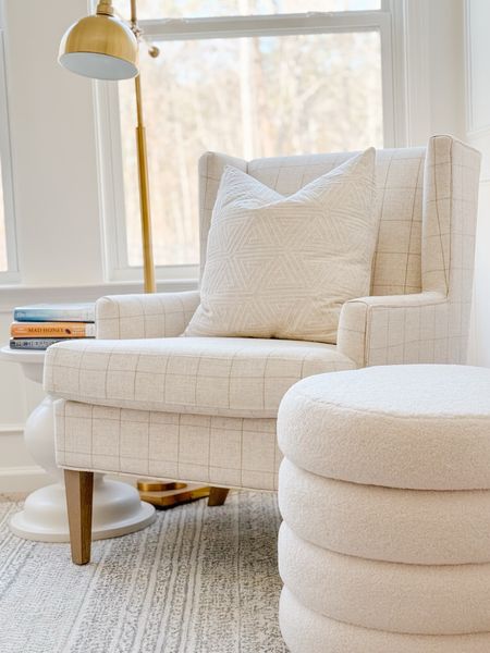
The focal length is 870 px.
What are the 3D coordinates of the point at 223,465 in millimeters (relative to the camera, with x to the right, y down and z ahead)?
(-45, 292, 1820)

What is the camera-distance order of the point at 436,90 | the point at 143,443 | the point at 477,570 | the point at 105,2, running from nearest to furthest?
the point at 477,570 < the point at 143,443 < the point at 105,2 < the point at 436,90

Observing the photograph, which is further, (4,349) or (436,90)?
(436,90)

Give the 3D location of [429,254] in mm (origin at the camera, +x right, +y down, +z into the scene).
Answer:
(459, -180, 2150)

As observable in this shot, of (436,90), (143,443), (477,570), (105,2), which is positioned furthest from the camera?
(436,90)

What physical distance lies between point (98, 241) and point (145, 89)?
572 mm

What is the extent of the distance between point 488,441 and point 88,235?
195 centimetres

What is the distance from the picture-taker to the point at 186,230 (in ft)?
10.0

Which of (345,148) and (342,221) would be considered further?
(345,148)

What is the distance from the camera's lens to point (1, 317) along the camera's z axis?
288cm

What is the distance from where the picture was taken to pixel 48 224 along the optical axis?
9.39 ft

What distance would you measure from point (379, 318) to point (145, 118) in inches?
60.6

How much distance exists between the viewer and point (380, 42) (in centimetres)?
294

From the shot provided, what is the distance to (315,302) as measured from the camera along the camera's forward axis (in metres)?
2.06

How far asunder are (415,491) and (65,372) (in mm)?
1004

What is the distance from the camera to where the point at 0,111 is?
9.66 ft

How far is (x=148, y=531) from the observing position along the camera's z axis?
232cm

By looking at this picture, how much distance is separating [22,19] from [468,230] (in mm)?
1606

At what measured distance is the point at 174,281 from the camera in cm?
291

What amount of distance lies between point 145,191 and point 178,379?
0.97 metres

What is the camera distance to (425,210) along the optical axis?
217 cm

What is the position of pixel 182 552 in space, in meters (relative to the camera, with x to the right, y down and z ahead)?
(-0.16, 0.56, 2.15)
